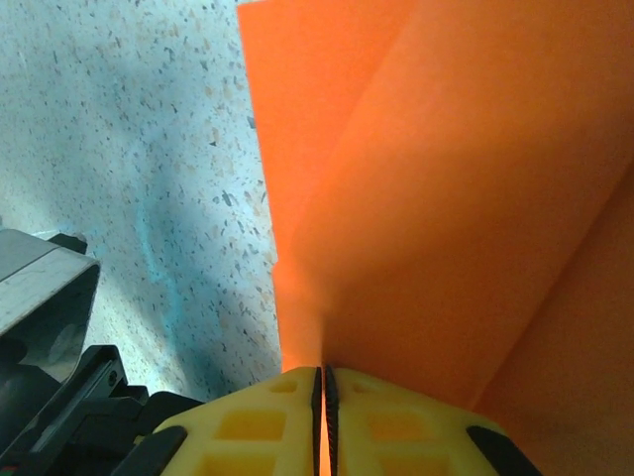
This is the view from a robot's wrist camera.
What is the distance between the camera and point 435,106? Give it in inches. Somewhere near 2.2 in.
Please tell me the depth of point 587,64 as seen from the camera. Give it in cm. Estimated at 4.6 cm.
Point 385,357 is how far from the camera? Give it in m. The depth is 0.078 m.
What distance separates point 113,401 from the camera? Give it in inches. Estimated at 5.0 in.
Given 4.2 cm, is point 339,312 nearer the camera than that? No
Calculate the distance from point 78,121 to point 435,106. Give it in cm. roughly 18.5 cm
